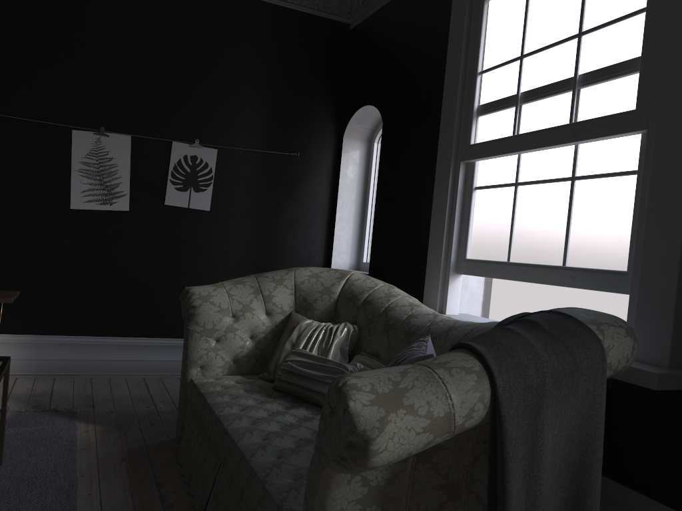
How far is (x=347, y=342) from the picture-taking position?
344 centimetres

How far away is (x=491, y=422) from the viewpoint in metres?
1.46

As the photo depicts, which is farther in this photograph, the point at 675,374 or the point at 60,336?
the point at 60,336

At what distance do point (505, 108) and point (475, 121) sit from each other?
0.93ft

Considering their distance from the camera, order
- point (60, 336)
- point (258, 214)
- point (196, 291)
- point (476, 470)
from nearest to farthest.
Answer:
point (476, 470) < point (196, 291) < point (60, 336) < point (258, 214)

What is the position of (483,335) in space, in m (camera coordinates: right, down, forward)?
(0.40, 0.19, 1.66)

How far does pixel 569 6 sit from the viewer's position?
3.06 meters

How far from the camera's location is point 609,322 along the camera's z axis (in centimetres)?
177

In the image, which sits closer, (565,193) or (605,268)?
(605,268)

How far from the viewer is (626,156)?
2.73 metres

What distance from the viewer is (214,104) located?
17.7 ft

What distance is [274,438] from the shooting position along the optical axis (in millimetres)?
2470

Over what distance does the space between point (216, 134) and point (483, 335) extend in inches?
169

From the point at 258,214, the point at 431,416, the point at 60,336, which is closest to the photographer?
the point at 431,416

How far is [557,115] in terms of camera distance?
3.07 m

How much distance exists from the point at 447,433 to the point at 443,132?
113 inches

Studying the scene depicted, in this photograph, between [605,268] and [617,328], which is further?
[605,268]

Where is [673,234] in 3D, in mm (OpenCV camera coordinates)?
(1329, -131, 2364)

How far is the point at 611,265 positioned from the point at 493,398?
1611 millimetres

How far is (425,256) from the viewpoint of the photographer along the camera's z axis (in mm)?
4292

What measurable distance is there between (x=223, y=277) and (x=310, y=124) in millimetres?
1718

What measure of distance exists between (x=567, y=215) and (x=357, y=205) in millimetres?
3106

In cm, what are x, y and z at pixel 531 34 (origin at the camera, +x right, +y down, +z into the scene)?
(106, -131, 330)
